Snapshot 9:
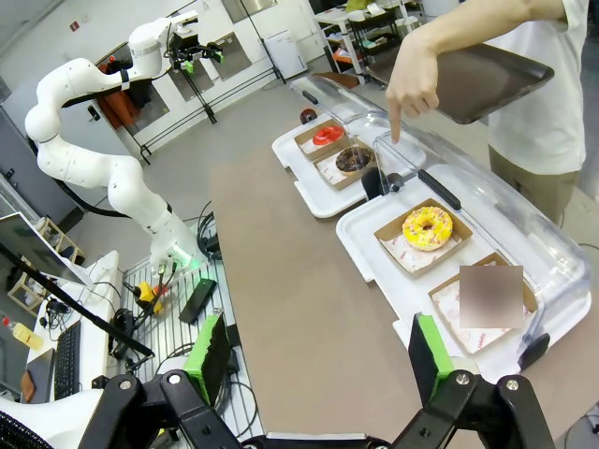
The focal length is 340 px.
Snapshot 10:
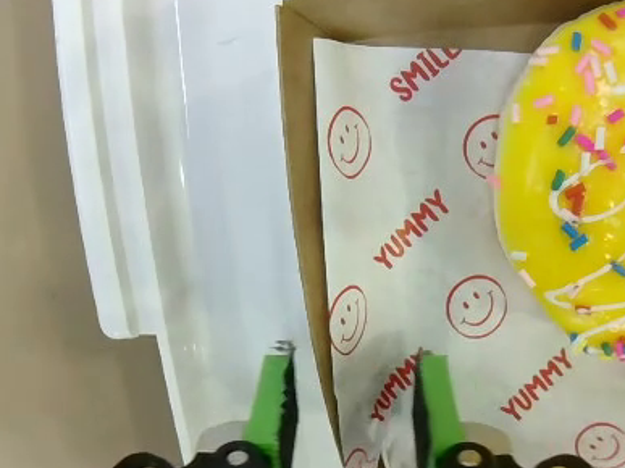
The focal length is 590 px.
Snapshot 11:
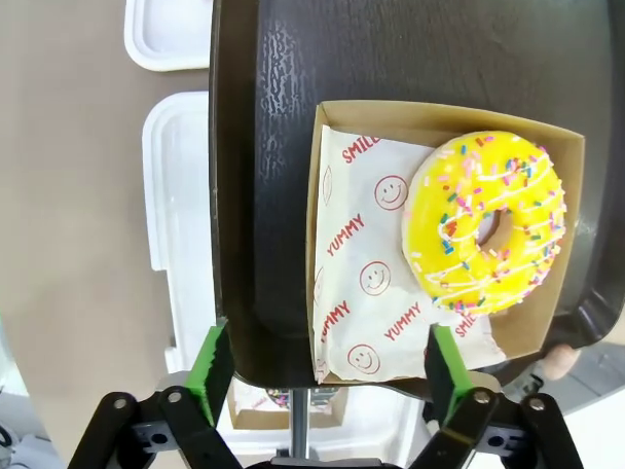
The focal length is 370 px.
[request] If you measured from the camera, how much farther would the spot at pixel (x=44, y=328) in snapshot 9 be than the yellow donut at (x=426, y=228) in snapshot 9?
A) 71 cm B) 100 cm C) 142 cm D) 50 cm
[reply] D
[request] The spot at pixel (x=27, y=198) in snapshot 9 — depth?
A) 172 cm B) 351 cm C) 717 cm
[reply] B
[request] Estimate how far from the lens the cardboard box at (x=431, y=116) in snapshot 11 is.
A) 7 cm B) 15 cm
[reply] B
